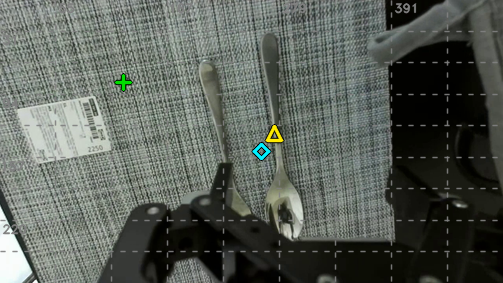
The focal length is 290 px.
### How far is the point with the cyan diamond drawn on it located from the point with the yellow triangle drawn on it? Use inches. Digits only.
0.8

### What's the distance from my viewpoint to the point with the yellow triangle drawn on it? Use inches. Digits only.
9.2

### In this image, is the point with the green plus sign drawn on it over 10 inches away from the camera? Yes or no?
no

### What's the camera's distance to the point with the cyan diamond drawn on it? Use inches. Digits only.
9.6

